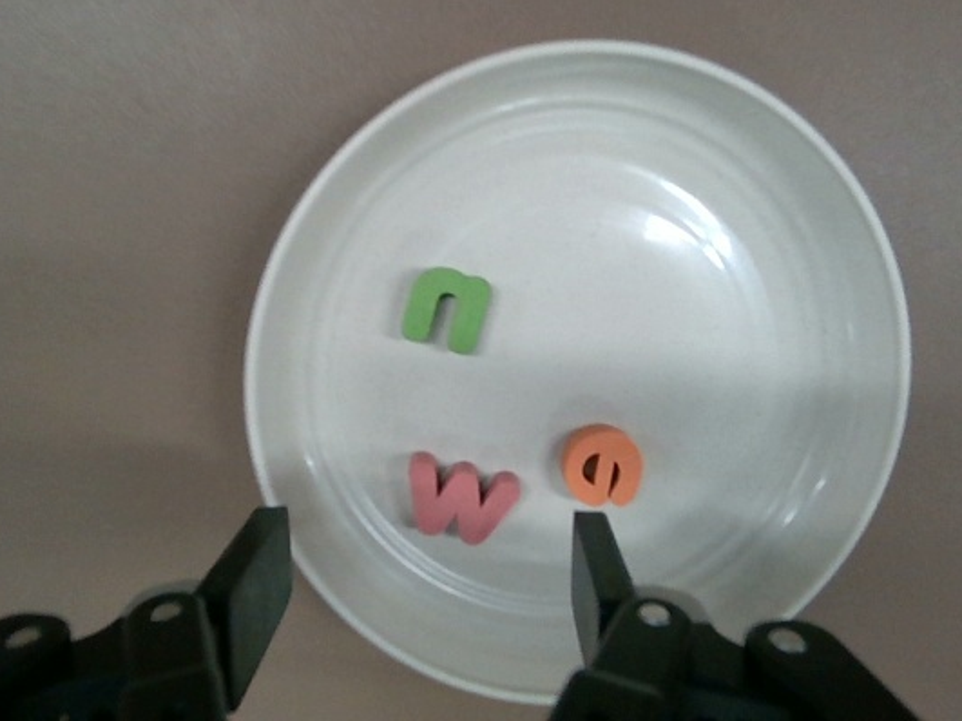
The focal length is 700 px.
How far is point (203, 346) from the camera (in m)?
0.219
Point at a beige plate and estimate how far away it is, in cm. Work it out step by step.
Position in the image: (712, 303)
Edges: (256, 473), (889, 248)
Size in the image = √((889 - 256)² + (473 - 248)²) = 672 px
Actual size ≈ 19.6 cm
Depth = focal length · actual size / size in the image = 700 · 19.6 / 672 = 20.4 cm
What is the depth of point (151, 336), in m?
0.217
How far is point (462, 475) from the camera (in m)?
0.220
